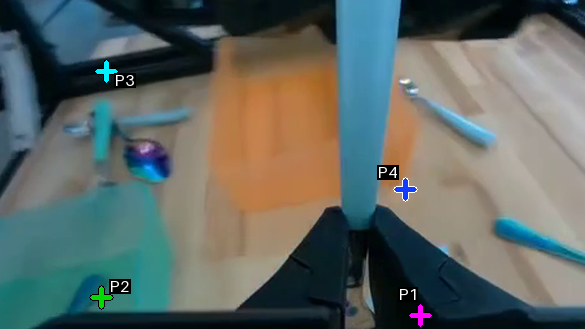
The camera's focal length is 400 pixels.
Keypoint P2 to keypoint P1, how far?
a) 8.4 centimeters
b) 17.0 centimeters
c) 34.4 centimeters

c)

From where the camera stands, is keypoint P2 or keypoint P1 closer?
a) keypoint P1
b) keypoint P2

a)

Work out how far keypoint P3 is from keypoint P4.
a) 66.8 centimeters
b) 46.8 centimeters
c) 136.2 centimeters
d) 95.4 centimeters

b)

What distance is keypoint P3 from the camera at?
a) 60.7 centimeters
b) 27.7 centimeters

a)

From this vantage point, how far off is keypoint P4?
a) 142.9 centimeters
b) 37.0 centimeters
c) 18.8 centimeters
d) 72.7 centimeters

b)

